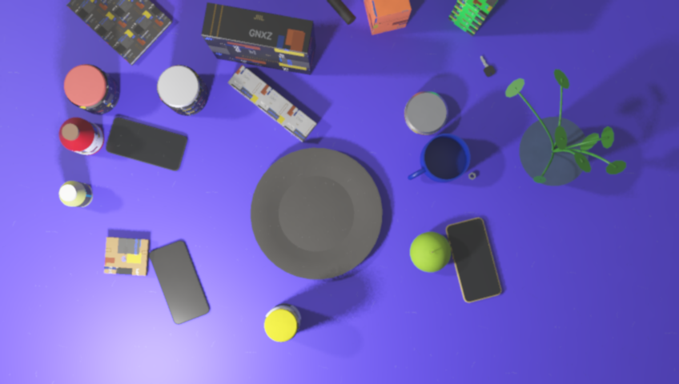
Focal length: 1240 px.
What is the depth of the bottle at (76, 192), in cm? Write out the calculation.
Physical size: about 4.9 cm
Edge pixels: (76, 181), (76, 206)
Apparent size = 206 - 181 = 25 px
Depth = focal length * physical size / apparent size = 1240 * 4.9 / 25 = 243.0 cm
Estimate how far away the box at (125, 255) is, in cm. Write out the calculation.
Physical size: about 8.4 cm
Edge pixels: (105, 254), (148, 257)
Apparent size = sqrt((148 - 105)^2 + (257 - 254)^2) = 43 px
Depth = focal length * physical size / apparent size = 1240 * 8.4 / 43 = 242.2 cm
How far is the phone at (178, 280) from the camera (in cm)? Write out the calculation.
Physical size: about 15.4 cm
Edge pixels: (165, 245), (193, 319)
Apparent size = sqrt((193 - 165)^2 + (319 - 245)^2) = 79 px
Depth = focal length * physical size / apparent size = 1240 * 15.4 / 79 = 241.7 cm
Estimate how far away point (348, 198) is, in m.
2.453
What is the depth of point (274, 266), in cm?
245.2
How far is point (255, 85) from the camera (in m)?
2.425
